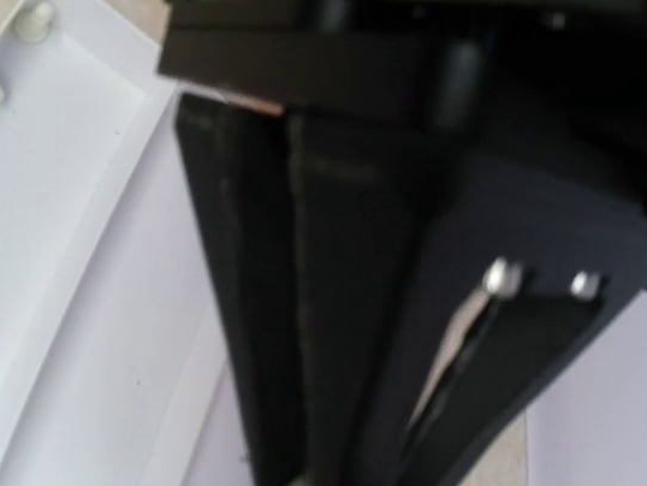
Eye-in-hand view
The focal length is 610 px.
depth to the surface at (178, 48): 0.091 m
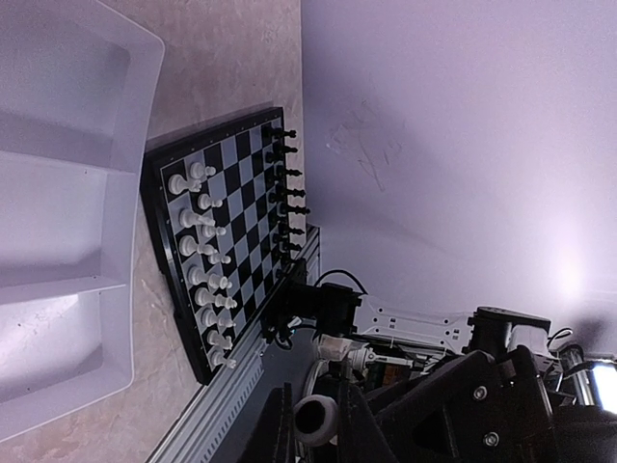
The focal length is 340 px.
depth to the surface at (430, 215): 0.687 m
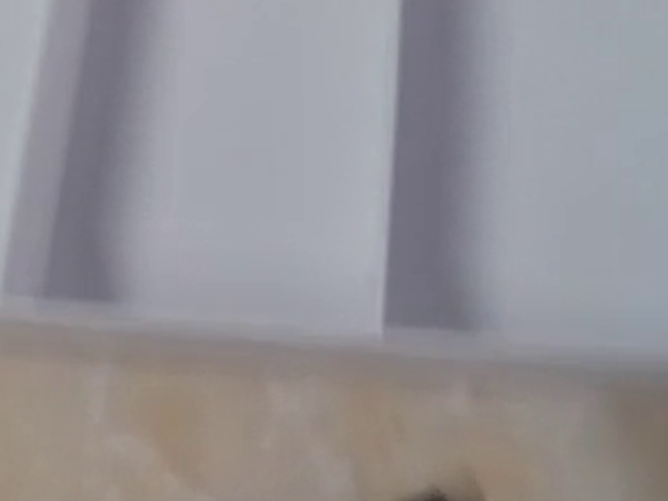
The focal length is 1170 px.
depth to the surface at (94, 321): 0.265 m
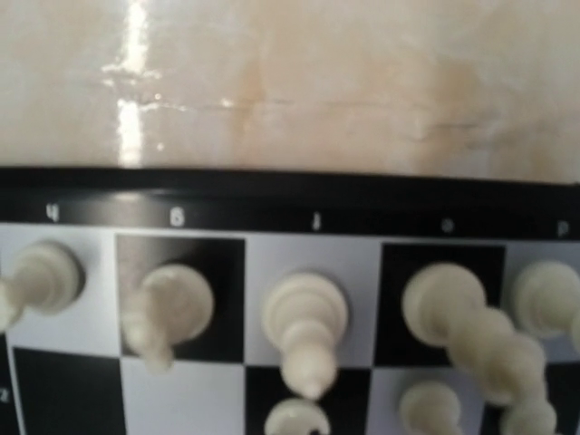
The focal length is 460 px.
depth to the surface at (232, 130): 0.120 m
